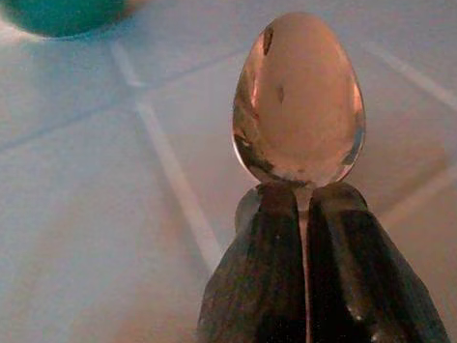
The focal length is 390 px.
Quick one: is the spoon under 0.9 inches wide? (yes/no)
no
